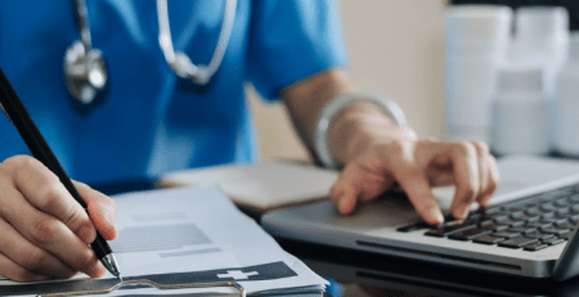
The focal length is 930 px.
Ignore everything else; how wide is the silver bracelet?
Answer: Around 5.9 cm across.
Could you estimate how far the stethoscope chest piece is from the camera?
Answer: 72.0 cm.
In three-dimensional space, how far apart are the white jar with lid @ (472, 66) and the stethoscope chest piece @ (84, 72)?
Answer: I get 42.9 cm.
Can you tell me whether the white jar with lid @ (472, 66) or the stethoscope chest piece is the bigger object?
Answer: The white jar with lid is larger.
